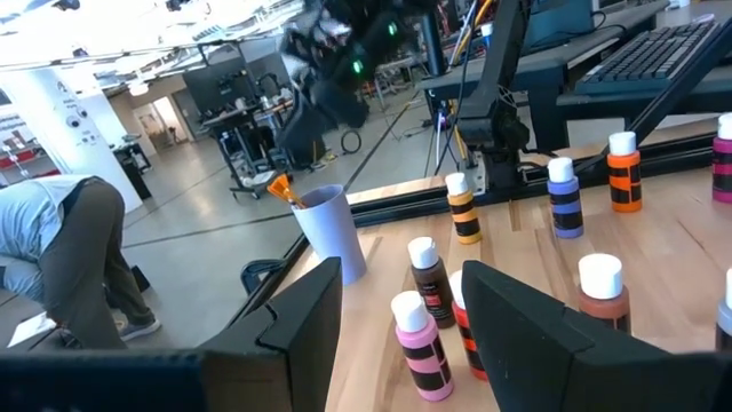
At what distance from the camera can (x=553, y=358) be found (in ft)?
0.21

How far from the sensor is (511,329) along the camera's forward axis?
7.7 centimetres

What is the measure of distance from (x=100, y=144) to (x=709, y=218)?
19.652 feet

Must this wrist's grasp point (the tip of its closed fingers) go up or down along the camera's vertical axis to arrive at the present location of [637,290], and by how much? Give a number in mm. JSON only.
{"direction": "down", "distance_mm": 60}

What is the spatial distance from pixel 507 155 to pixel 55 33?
6.03 meters

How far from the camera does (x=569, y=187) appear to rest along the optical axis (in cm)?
43.8

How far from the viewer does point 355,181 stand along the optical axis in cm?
357.8

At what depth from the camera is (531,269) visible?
43.5 cm

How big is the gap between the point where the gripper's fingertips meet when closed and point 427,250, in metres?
0.26

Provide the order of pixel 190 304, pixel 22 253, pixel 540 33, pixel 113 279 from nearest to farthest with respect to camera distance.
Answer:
1. pixel 540 33
2. pixel 22 253
3. pixel 113 279
4. pixel 190 304

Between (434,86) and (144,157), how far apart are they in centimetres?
571.5

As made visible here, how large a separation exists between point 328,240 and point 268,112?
3.79 meters

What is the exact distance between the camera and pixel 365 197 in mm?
795

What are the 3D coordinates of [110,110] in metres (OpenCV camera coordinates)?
(-3.635, -1.390, 5.147)

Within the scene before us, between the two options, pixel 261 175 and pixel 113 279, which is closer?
pixel 113 279

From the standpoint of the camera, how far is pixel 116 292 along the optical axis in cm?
215.2

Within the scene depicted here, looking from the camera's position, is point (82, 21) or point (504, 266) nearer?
point (504, 266)

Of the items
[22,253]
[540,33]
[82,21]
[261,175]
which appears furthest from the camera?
[82,21]

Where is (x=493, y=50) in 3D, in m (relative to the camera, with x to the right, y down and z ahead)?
(0.190, -0.243, 0.565)

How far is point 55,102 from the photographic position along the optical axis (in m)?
4.47

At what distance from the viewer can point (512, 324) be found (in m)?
0.08

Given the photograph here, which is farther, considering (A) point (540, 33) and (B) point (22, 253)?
(B) point (22, 253)

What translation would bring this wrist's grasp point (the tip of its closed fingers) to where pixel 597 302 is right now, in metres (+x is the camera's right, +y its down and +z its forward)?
(0.155, 0.048, 0.157)

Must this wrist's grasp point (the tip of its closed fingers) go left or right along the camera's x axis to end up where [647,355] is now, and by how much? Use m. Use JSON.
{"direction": "right", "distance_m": 0.032}

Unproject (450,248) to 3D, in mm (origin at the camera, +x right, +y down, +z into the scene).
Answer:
(116, 56, 532)

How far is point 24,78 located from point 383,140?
4.20m

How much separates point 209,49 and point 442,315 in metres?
5.67
